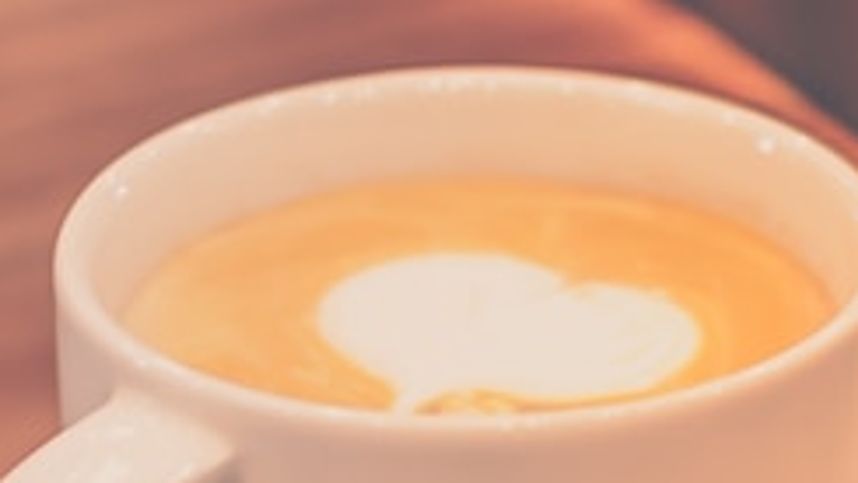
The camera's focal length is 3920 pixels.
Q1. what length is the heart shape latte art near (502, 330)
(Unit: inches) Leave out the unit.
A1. 1.6

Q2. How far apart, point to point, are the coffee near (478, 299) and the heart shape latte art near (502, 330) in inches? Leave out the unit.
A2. 0.3

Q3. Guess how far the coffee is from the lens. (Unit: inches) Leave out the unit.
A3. 17.3

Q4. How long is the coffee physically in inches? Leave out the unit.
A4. 3.0

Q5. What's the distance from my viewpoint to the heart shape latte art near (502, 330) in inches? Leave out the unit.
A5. 17.0

